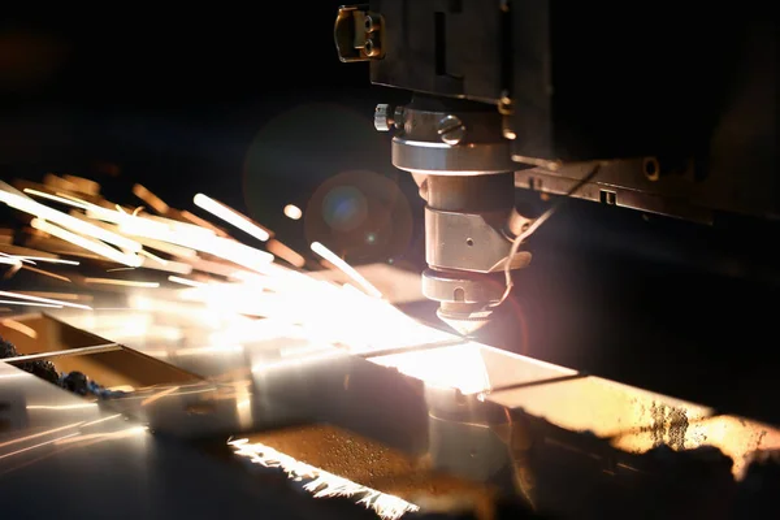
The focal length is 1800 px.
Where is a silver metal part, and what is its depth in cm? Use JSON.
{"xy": [460, 204], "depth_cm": 120.4}
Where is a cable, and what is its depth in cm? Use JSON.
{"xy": [537, 226], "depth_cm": 119.7}
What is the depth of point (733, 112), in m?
1.07
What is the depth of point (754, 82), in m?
1.05
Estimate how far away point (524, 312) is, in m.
1.51
